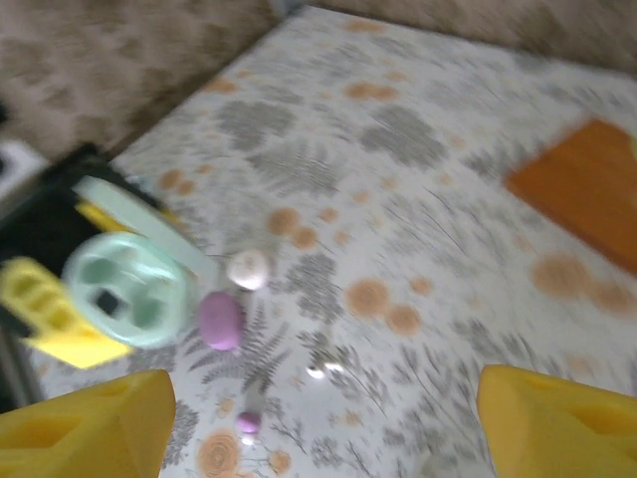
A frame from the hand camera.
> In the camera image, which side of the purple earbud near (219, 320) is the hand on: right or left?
right
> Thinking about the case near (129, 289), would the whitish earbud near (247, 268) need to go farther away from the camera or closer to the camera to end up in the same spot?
closer
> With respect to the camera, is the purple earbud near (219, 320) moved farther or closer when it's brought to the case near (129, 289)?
closer
